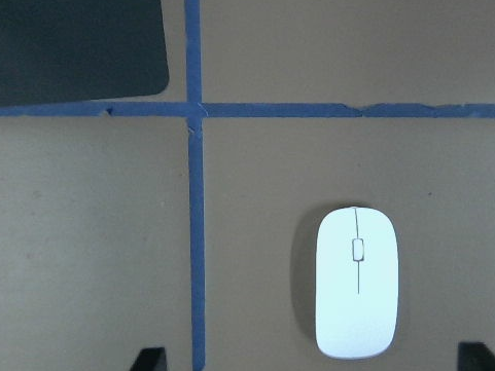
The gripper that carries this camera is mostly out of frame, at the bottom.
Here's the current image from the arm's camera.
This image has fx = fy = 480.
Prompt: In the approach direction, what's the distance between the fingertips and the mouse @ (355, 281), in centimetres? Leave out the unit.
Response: 16.6

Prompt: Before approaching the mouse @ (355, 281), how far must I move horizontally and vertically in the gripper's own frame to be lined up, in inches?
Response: 1.7 to the right, 1.0 down

